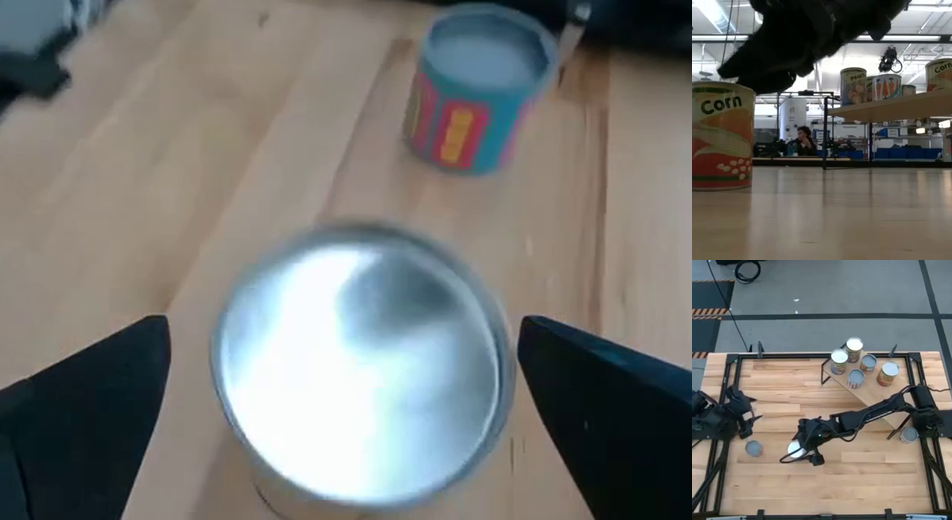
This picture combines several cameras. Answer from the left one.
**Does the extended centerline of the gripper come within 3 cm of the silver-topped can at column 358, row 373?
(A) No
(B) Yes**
(B)

